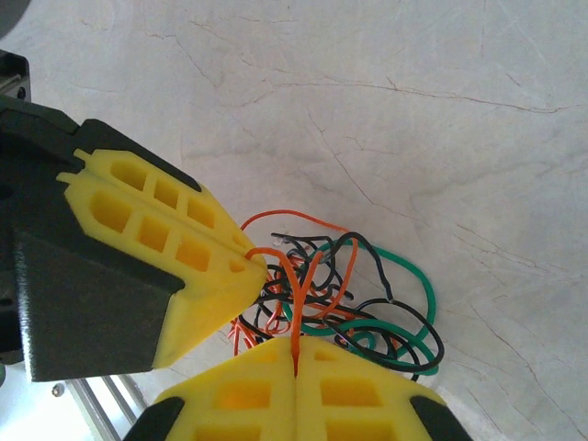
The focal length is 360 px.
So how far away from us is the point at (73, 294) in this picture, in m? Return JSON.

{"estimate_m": 0.079}

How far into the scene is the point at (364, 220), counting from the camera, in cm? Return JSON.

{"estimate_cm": 16.5}

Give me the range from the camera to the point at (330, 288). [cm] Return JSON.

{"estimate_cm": 16.1}

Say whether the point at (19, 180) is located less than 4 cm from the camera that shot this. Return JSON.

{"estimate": false}

